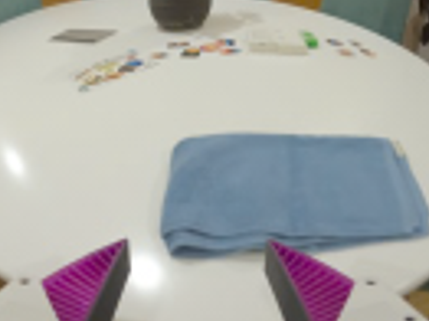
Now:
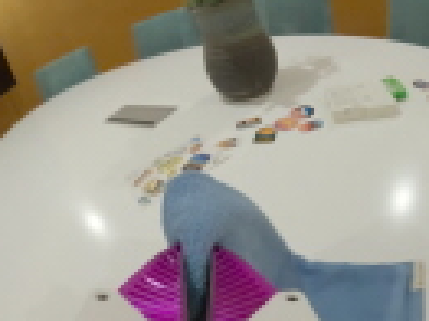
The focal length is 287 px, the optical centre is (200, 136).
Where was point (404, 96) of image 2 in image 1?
[315, 45]
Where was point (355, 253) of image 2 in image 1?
[255, 126]
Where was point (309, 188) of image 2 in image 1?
[222, 86]
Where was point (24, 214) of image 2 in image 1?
out of view
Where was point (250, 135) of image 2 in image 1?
[178, 52]
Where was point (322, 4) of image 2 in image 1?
out of view
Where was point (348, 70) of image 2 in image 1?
[271, 23]
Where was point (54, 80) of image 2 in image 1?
[0, 9]
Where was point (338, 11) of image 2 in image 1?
out of view
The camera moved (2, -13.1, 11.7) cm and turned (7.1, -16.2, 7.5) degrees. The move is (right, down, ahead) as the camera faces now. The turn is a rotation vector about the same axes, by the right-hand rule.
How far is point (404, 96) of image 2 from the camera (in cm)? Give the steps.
Match in image 1: (315, 45)
Lens distortion: too large to triangulate
Estimated depth ~ 52.4 cm
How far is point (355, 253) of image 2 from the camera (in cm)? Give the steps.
Match in image 1: (255, 126)
Lens distortion: too large to triangulate
Estimated depth ~ 30.6 cm
